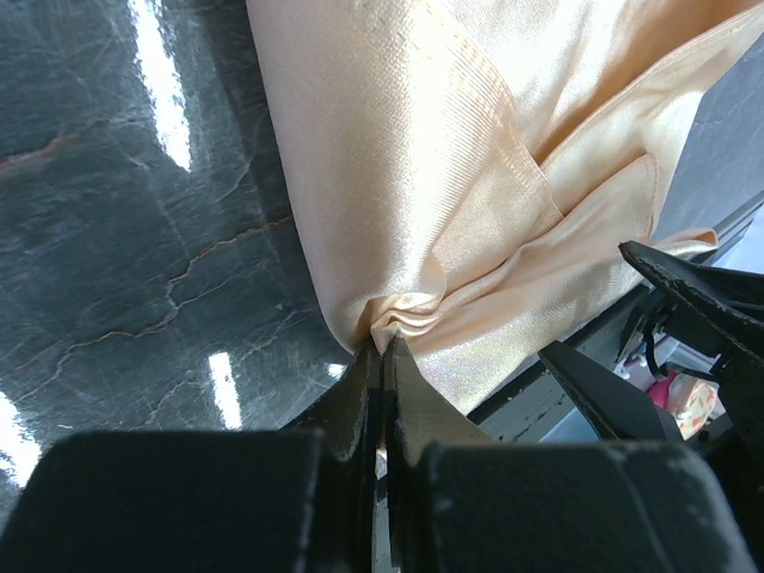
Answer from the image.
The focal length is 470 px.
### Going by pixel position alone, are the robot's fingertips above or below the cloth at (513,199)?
Below.

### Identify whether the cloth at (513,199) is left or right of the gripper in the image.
Right.

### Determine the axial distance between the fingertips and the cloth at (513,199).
54 millimeters.

